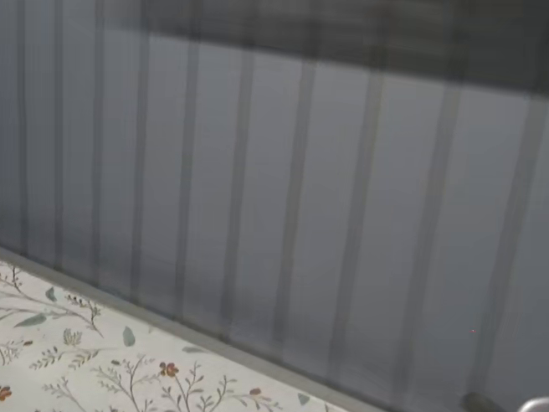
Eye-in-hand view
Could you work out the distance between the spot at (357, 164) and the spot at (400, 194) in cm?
Roughly 4.1 cm.
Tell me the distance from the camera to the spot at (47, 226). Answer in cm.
Roughly 66.8 cm.
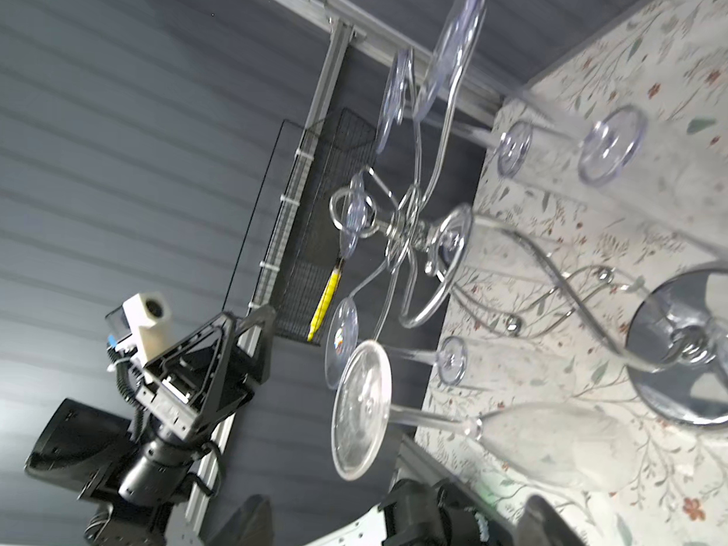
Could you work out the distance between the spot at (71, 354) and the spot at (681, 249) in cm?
Roughly 88.0 cm.
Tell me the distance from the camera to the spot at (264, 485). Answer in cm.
Roughly 75.9 cm.
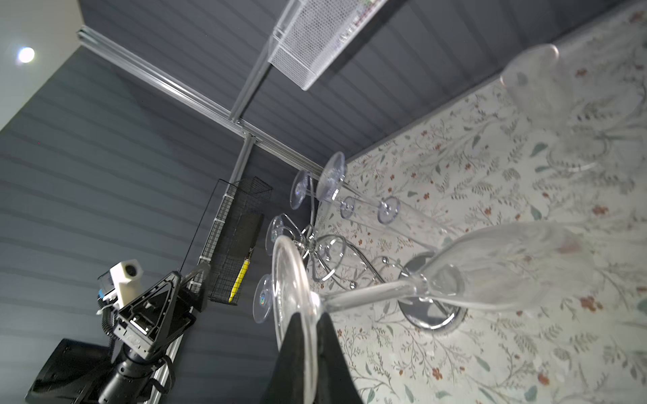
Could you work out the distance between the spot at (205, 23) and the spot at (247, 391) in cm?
Roughly 104.5 cm.
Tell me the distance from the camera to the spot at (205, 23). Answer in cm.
Roughly 60.8 cm.
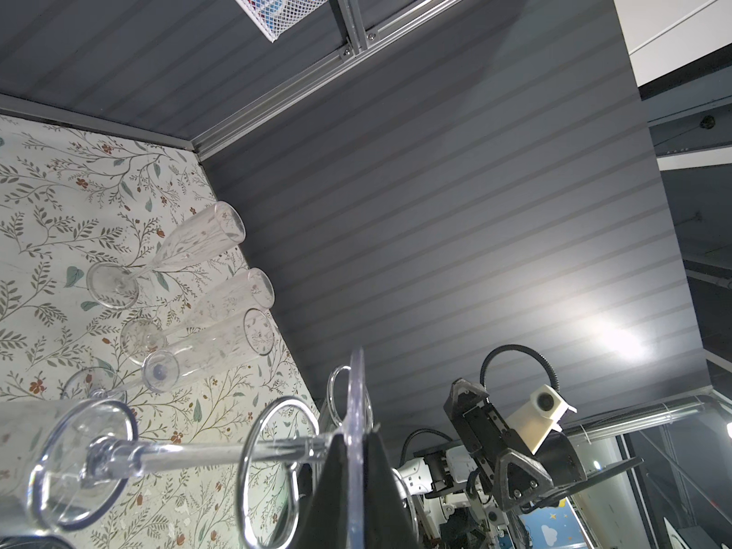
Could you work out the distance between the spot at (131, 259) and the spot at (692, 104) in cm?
Roughly 351.1 cm.
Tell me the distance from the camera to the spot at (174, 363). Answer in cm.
Roughly 33.0 cm.
